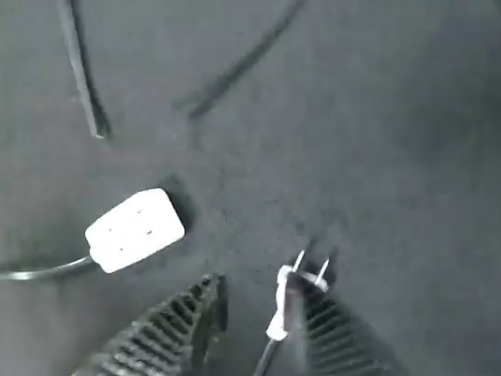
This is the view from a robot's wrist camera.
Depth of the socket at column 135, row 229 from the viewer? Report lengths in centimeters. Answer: 23.3 centimeters.
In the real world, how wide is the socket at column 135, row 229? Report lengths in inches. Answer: 1.3 inches.
